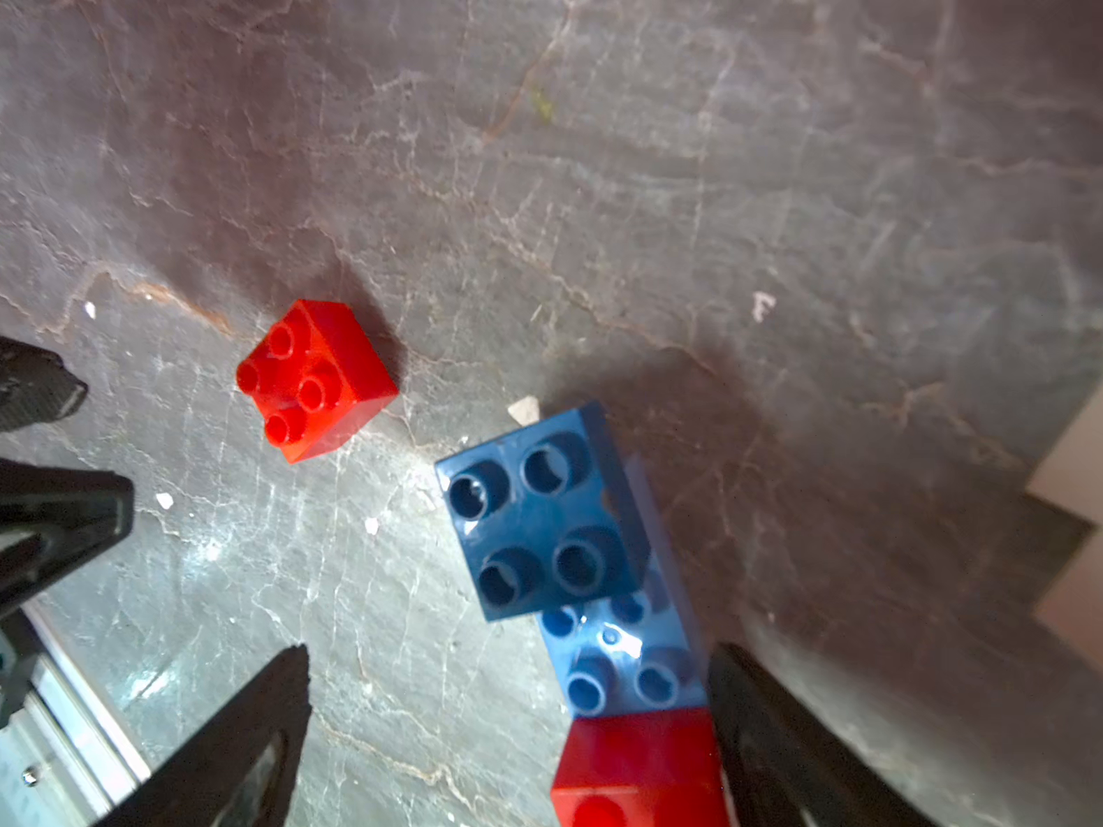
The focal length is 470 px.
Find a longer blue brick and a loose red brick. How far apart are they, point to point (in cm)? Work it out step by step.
Longer blue brick: at (628, 656), depth: about 9.8 cm
Loose red brick: at (316, 380), depth: about 12.2 cm
Offset in the image plane: about 9.3 cm
Depth offset = 12.2 - 9.8 = 2.4 cm
Distance = sqrt(offset in the image plane^2 + depth offset^2) = sqrt(9.3^2 + 2.4^2) = 9.6 cm
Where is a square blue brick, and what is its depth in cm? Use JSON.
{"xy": [536, 516], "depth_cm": 8.5}
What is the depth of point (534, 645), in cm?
13.3
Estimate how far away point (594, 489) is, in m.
0.081
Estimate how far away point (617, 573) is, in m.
0.081
